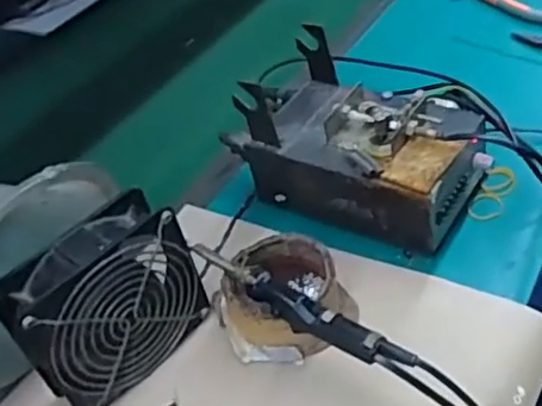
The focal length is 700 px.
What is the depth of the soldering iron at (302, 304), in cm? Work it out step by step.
Opposite edges: (190, 247), (411, 366)
True size across the view ≈ 17.2 cm
Apparent size = sqrt((411 - 190)^2 + (366 - 247)^2) = 251 px
Distance = focal length * true size / apparent size = 700 * 17.2 / 251 = 48.0 cm
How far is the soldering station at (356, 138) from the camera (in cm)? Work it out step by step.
Opposite edges: (238, 83), (469, 201)
True size across the view ≈ 22.9 cm
Apparent size = sqrt((469 - 238)^2 + (201 - 83)^2) = 259 px
Distance = focal length * true size / apparent size = 700 * 22.9 / 259 = 61.9 cm
